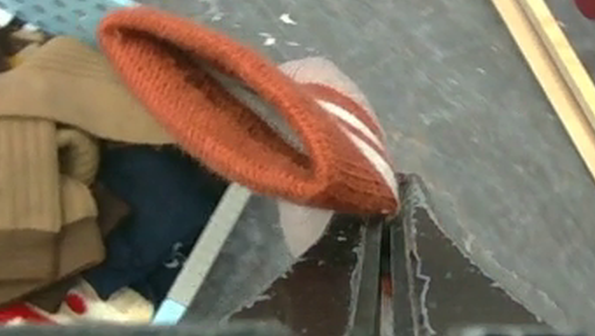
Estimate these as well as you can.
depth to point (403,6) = 593 mm
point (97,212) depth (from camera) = 434 mm
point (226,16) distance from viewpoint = 563 mm
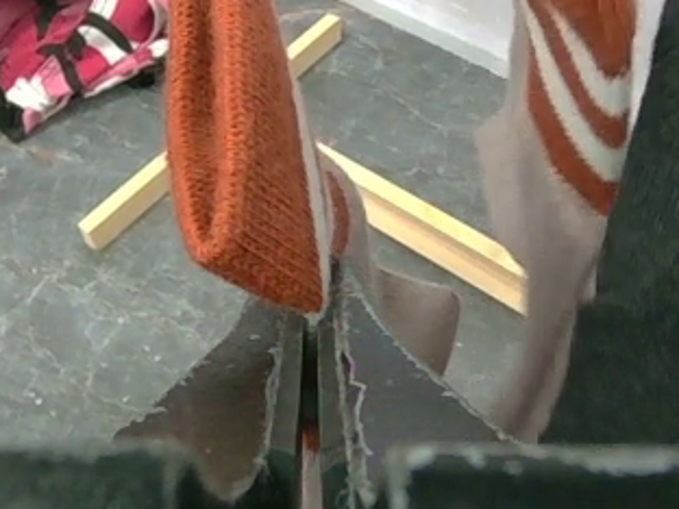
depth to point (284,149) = 118 mm
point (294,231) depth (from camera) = 116 mm
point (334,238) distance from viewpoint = 133 mm
